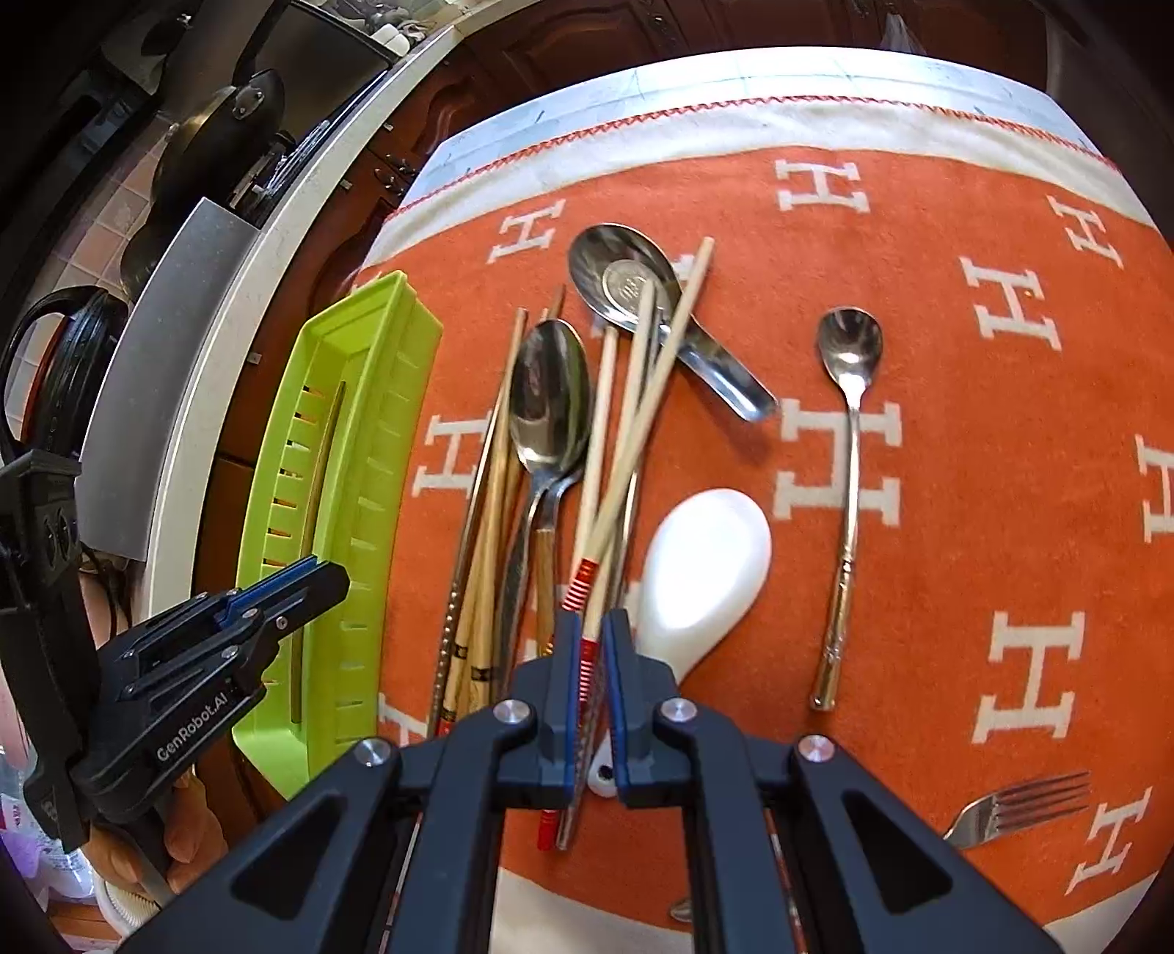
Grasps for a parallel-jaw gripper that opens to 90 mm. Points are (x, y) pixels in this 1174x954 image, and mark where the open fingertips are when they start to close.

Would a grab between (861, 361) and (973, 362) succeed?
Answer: No

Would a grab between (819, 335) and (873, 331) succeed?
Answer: No

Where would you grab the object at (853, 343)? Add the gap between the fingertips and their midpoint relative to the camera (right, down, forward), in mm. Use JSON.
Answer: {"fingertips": [[790, 353], [905, 339]], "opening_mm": 48, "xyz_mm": [97, -60, 139]}

